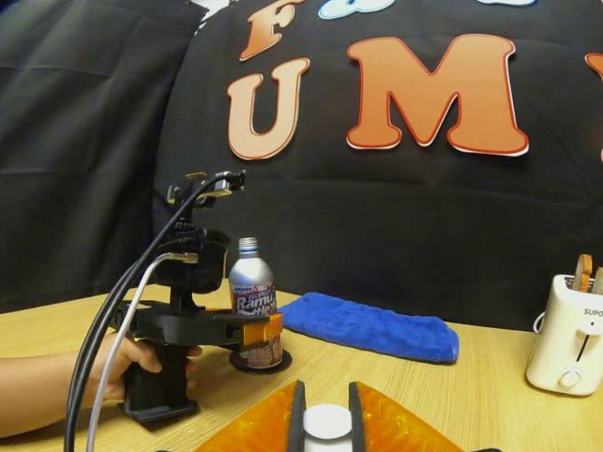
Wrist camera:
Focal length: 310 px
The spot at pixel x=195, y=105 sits 971 millimetres from the camera.
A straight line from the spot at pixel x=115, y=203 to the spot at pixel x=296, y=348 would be 842 millimetres long.
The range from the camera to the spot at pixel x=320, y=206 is 685 millimetres.
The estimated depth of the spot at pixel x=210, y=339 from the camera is 226 millimetres.
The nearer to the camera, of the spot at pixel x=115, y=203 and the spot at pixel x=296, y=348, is the spot at pixel x=296, y=348.
